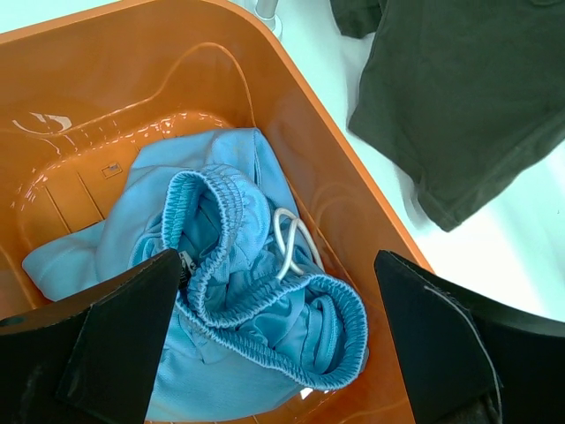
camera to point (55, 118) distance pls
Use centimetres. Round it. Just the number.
30

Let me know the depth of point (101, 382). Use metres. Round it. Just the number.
0.08

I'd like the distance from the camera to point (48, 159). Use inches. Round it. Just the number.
13

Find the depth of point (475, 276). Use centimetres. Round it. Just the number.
44

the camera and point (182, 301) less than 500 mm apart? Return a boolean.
true

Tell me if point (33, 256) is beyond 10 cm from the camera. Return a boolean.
true

